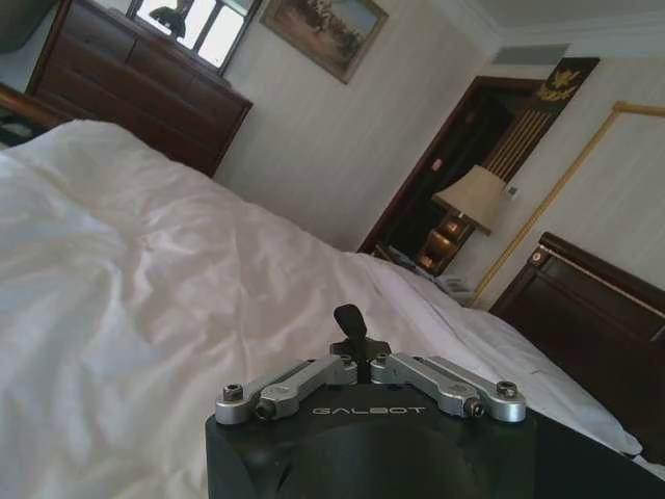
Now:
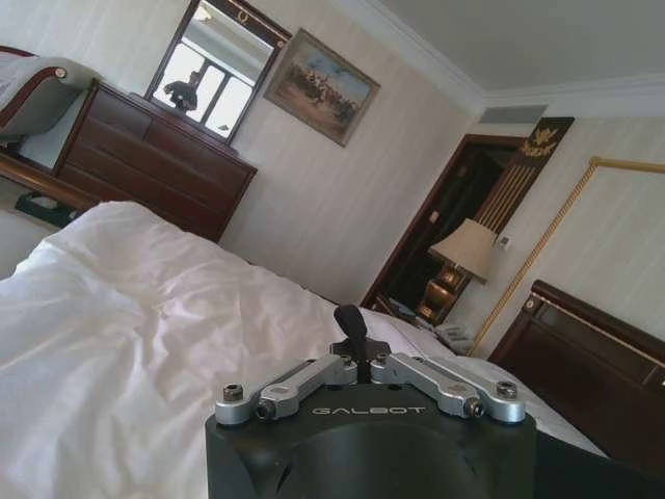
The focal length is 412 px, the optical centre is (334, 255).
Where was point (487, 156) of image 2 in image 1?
[498, 101]
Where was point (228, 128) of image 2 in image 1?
[220, 59]
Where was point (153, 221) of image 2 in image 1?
[136, 147]
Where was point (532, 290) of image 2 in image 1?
[540, 242]
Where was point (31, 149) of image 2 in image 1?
[0, 70]
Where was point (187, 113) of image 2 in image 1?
[175, 39]
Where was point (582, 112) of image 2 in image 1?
[609, 52]
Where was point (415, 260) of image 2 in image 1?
[414, 209]
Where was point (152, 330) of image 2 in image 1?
[133, 263]
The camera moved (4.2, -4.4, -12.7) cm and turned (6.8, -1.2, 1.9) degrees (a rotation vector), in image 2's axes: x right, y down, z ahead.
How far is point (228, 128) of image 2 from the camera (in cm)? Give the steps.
Same point in image 1: (220, 59)
Lens distortion: small
Without the rotation = (220, 59) rotated by (-6.8, 1.2, -1.9) degrees = (229, 120)
Shift in y = 120 − 128 = -8 px, too small to triangulate
Estimated depth ≈ 323.2 cm
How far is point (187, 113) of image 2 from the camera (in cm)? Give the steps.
Same point in image 1: (175, 39)
Lens distortion: small
Without the rotation = (175, 39) rotated by (-6.8, 1.2, -1.9) degrees = (187, 104)
Shift in y = 104 − 113 = -9 px, too small to triangulate
Estimated depth ≈ 311.8 cm
